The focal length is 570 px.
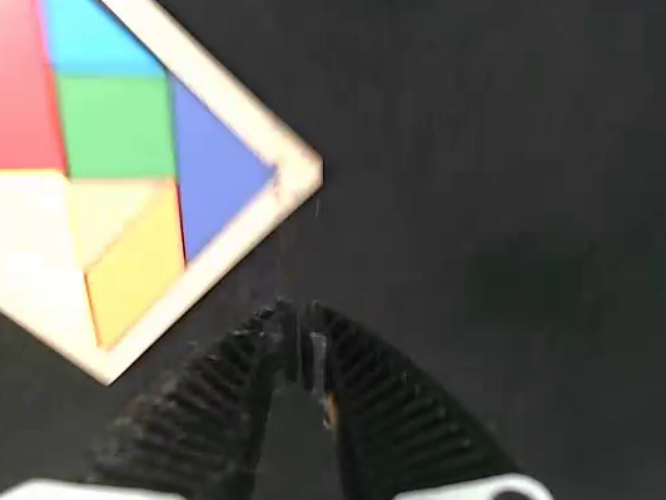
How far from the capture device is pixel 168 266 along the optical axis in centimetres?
21.0

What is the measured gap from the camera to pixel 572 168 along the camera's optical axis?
21.3 centimetres

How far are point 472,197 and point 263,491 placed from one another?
0.526ft

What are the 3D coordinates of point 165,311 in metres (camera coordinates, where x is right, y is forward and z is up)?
(-0.064, 0.218, -0.023)

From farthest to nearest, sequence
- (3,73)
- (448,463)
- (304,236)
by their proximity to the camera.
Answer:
(304,236) > (3,73) > (448,463)

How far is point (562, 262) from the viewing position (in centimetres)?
22.8

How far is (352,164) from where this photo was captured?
20.6 centimetres

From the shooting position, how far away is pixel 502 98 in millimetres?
201

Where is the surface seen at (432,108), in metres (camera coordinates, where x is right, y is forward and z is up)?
(0.035, 0.201, 0.050)

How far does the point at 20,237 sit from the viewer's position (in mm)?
201

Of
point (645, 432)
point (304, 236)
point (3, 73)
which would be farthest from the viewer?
point (645, 432)

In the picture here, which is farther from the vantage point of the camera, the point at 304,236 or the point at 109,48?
the point at 304,236

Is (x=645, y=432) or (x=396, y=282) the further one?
(x=645, y=432)

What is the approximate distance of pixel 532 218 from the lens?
220mm

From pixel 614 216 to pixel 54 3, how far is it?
0.210 meters

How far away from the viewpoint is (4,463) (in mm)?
242

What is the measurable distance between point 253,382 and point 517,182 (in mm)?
146

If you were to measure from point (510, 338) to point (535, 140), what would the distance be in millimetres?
83

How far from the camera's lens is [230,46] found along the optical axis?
0.185 metres

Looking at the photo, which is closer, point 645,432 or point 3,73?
point 3,73

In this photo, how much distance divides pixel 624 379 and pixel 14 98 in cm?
26.2

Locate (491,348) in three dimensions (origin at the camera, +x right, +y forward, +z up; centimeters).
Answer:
(6.7, 24.0, -4.2)
